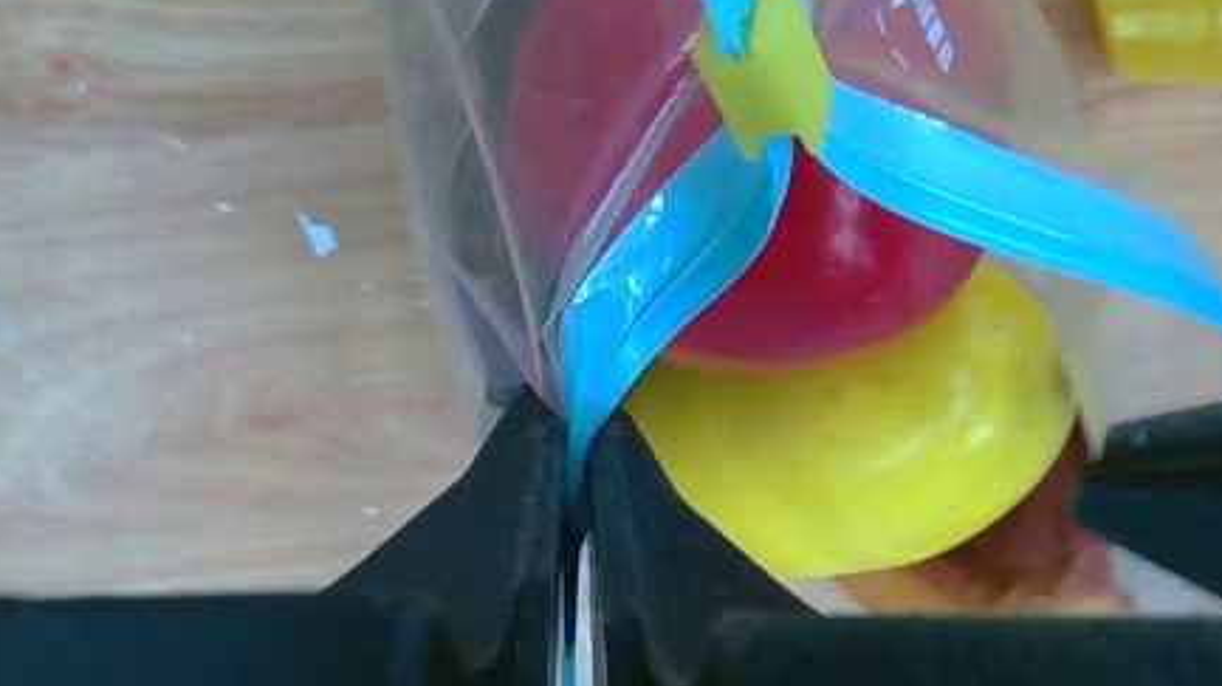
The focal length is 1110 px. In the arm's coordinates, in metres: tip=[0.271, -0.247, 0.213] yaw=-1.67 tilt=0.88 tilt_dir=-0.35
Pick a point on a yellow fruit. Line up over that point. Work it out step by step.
Yellow fruit: pixel (867, 461)
Where the gripper would land: (403, 328)
Offset right in the picture: about 0.057 m
Offset up in the picture: about -0.010 m
Picture right, in the arm's axes = (cos(yaw), sin(yaw)) = (cos(-1.67), sin(-1.67)) = (-0.099, -0.995)
Picture up, in the arm's axes = (-sin(yaw), cos(yaw)) = (0.995, -0.099)
Move = offset right * picture right + offset up * picture up = 0.057 * (-0.099, -0.995) + (-0.010) * (0.995, -0.099) = (-0.016, -0.056) m
Target = tip + move = (0.271, -0.247) + (-0.016, -0.056) = (0.255, -0.303) m
Distance to move = sqrt((-0.016)^2 + (-0.056)^2) = 0.058 m
Already lined up (within 0.02 m)? 0.058 >= 0.02, so no
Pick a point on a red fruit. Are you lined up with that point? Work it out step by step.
Red fruit: pixel (850, 272)
Where the gripper would land: (403, 328)
Offset right in the picture: about 0.043 m
Offset up in the picture: about 0.021 m
Picture right, in the arm's axes = (cos(yaw), sin(yaw)) = (cos(-1.67), sin(-1.67)) = (-0.099, -0.995)
Picture up, in the arm's axes = (-sin(yaw), cos(yaw)) = (0.995, -0.099)
Move = offset right * picture right + offset up * picture up = 0.043 * (-0.099, -0.995) + 0.021 * (0.995, -0.099) = (0.017, -0.045) m
Target = tip + move = (0.271, -0.247) + (0.017, -0.045) = (0.288, -0.292) m
Distance to move = sqrt(0.017^2 + (-0.045)^2) = 0.048 m
Lined up (within 0.02 m)? 0.048 >= 0.02, so no
